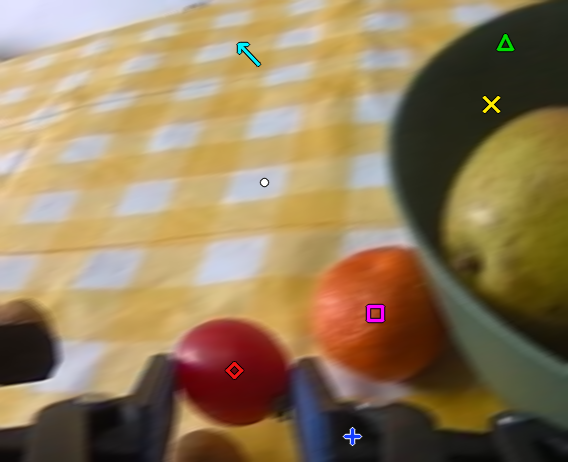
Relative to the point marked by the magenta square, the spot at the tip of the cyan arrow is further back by 10 in.
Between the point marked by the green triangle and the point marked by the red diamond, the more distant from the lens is the point marked by the green triangle.
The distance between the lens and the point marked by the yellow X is 9 in.
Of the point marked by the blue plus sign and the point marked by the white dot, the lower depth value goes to the point marked by the blue plus sign.
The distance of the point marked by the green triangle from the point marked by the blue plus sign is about 7 in.
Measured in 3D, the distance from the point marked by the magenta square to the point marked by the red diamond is 3 in.
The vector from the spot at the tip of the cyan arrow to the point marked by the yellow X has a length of 11 in.
